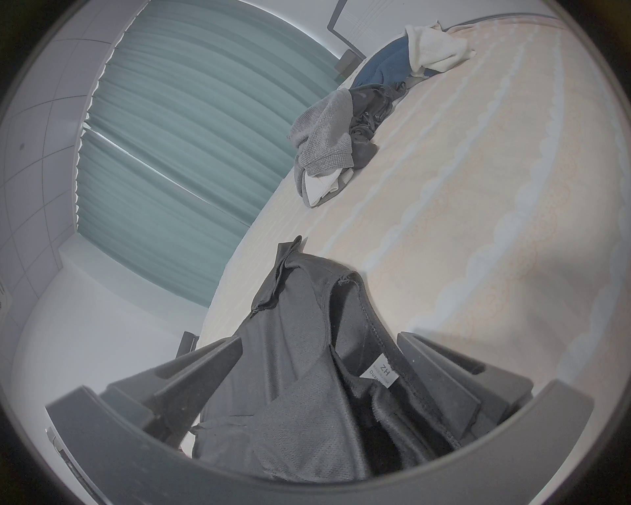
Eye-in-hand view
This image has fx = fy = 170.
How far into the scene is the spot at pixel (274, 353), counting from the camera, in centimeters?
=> 19.8 centimeters
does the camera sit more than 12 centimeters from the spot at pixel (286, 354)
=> yes
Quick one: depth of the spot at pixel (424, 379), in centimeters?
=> 6.1 centimeters
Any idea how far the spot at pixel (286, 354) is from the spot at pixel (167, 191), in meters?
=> 1.921 meters
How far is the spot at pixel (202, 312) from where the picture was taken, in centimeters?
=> 222.1 centimeters
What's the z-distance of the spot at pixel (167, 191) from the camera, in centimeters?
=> 127.8 centimeters
